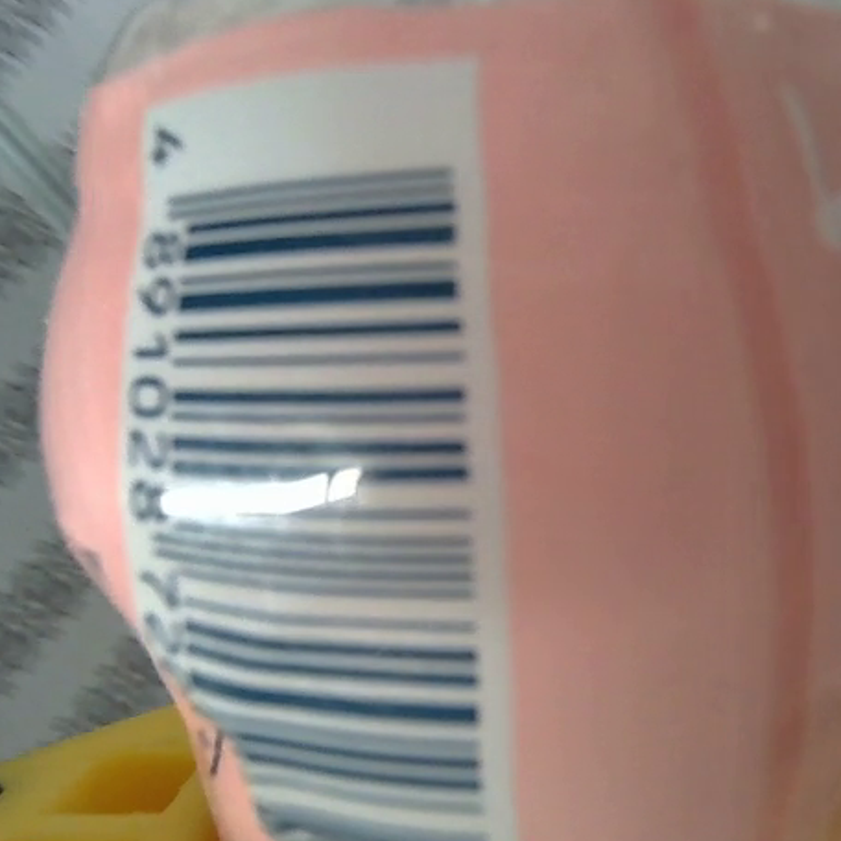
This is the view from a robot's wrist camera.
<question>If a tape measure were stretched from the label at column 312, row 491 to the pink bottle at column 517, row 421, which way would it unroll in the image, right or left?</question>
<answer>right</answer>
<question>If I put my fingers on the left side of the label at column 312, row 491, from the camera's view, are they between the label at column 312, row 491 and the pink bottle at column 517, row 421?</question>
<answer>no</answer>
